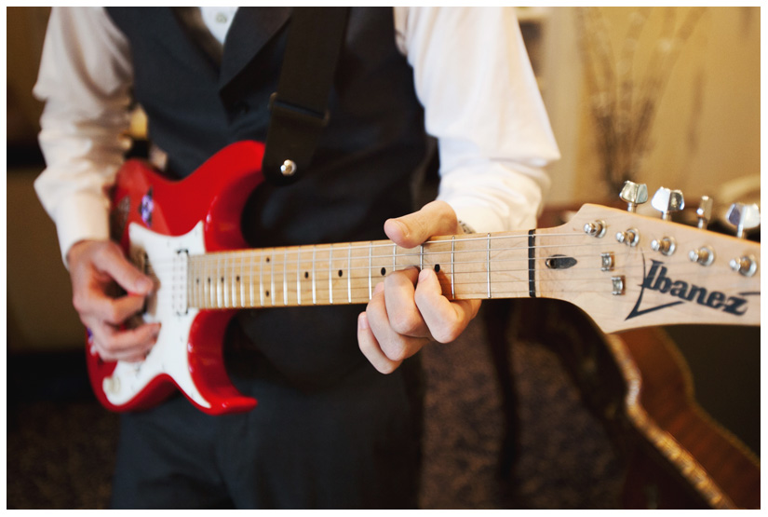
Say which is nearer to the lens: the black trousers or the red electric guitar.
the red electric guitar

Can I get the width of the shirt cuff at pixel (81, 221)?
70 millimetres

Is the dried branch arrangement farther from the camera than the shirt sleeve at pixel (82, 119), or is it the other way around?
the dried branch arrangement

